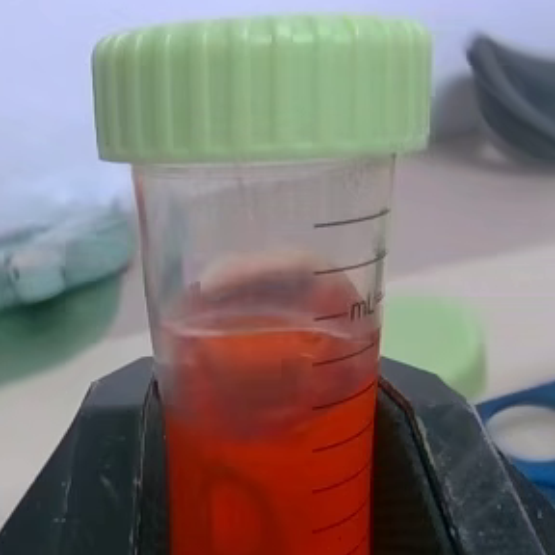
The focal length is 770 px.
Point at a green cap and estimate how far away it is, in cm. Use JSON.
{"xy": [263, 89], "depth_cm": 6.4}
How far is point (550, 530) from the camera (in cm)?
6.3
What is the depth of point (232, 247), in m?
0.072
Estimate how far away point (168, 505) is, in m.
0.083
